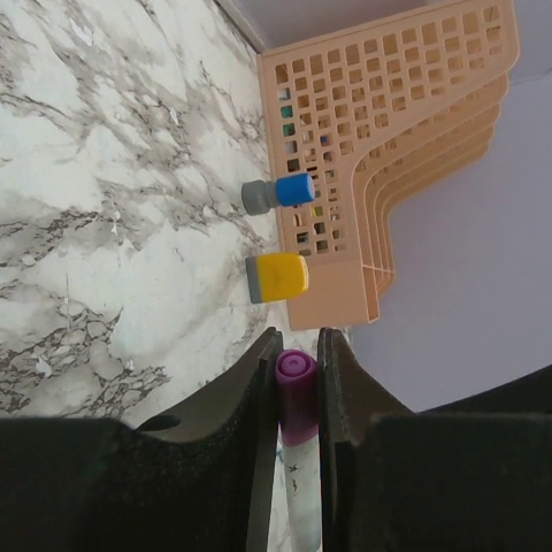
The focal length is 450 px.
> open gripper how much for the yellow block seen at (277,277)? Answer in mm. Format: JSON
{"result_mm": 54}
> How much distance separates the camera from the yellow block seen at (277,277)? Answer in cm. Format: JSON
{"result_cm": 40.3}
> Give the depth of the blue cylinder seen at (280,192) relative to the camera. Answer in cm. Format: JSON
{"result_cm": 41.5}
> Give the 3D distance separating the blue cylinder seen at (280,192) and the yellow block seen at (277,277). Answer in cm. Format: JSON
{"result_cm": 7.9}
